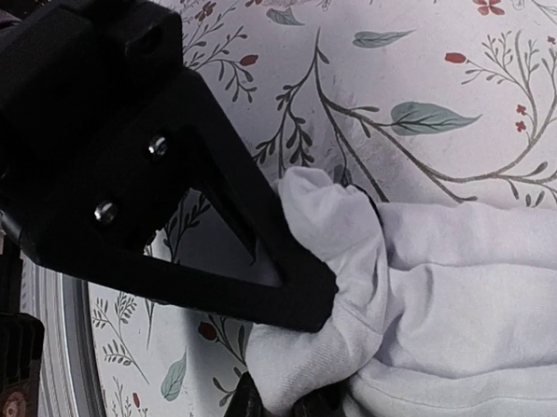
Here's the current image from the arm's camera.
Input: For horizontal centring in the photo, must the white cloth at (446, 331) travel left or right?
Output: left
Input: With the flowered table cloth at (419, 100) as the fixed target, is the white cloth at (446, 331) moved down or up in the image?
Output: up
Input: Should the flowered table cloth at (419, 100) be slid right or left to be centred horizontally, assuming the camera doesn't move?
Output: left
